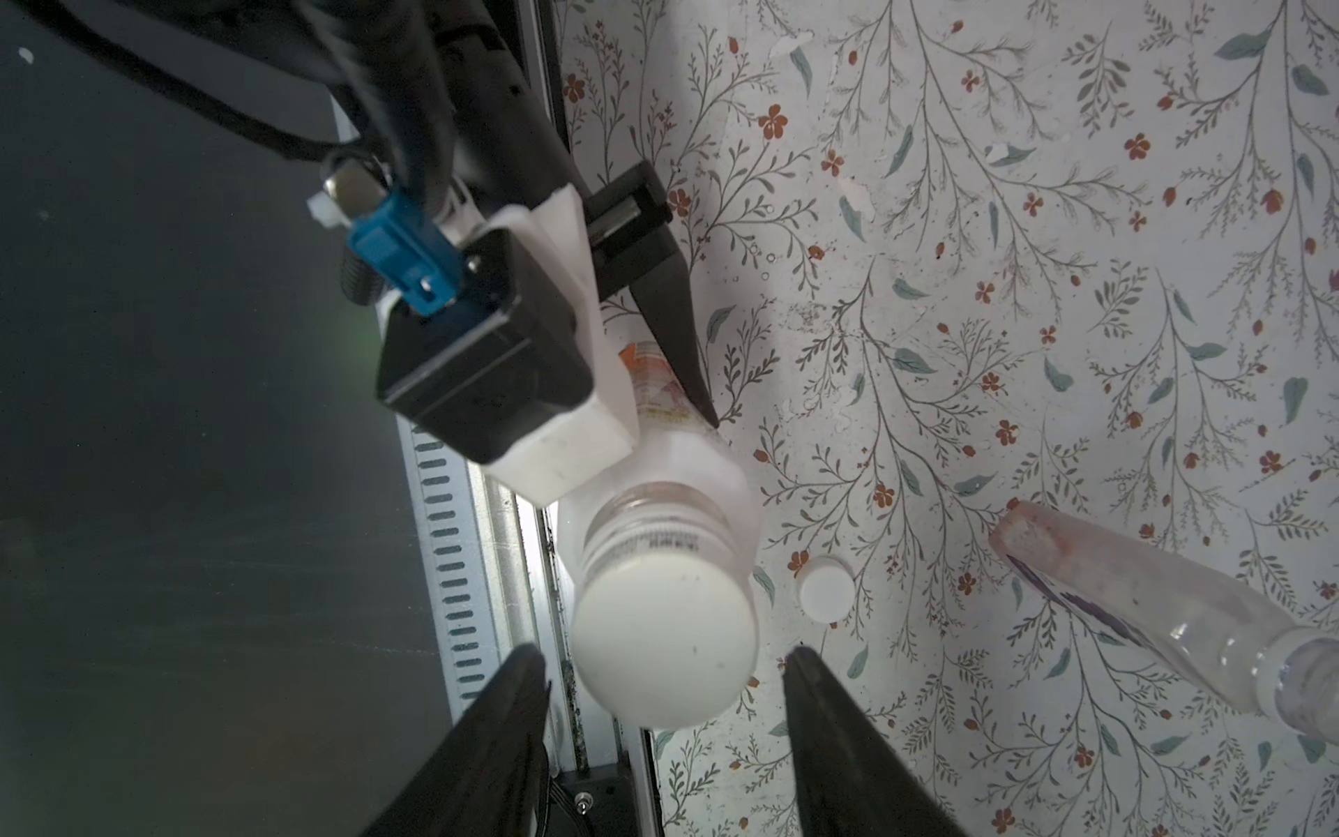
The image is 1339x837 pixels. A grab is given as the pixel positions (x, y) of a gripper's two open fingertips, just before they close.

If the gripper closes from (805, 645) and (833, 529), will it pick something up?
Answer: Yes

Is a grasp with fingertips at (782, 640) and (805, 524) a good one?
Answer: No

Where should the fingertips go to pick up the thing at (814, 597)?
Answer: [[791, 619], [858, 560]]

